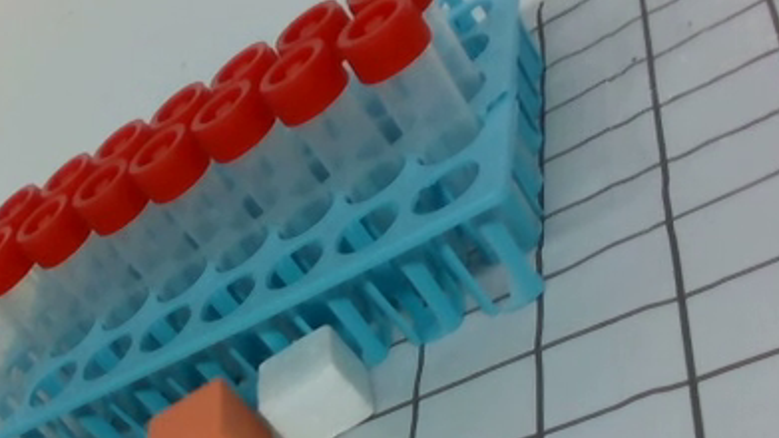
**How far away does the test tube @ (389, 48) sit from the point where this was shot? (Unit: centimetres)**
approx. 39.3 centimetres

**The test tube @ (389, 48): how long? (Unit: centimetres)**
approx. 5.7 centimetres

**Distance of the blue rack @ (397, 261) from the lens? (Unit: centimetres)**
approx. 40.8 centimetres

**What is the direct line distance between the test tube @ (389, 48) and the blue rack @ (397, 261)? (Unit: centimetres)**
approx. 7.0 centimetres

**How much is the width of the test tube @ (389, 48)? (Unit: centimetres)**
approx. 2.3 centimetres

